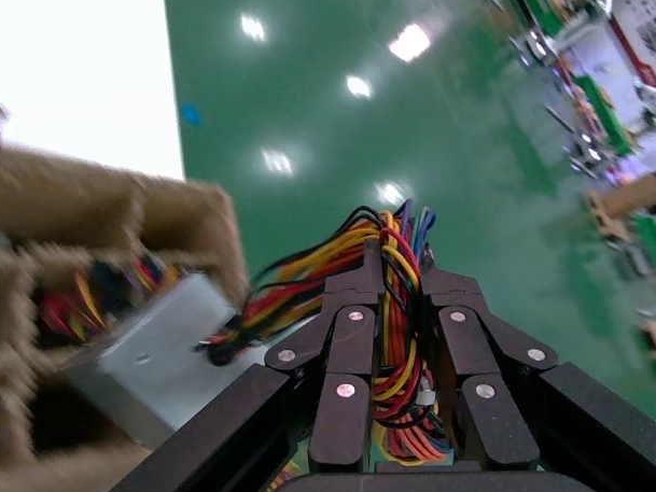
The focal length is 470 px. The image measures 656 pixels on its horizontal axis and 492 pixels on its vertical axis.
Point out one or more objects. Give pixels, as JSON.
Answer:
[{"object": "power supply", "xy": [149, 356]}]

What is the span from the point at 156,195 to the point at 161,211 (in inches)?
0.99

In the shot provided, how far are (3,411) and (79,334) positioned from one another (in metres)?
0.07

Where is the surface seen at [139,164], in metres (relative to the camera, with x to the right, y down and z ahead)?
(-0.276, -0.120, 0.716)

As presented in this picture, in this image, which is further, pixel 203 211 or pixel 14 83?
pixel 14 83

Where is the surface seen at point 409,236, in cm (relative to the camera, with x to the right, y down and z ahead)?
(2.7, -0.3, 15.5)

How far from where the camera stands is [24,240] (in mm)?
483

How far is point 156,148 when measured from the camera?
2.452 feet

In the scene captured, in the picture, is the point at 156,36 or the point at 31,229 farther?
the point at 156,36

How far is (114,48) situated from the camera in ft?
2.61

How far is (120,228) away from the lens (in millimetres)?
472

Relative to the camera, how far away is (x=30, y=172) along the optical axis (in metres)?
0.42

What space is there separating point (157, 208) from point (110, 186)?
1.97 inches

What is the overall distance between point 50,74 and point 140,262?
438 millimetres

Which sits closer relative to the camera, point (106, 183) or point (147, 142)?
point (106, 183)

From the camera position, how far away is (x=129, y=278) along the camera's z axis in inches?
16.27

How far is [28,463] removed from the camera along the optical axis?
32.0cm

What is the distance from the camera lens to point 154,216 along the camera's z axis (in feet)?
1.67
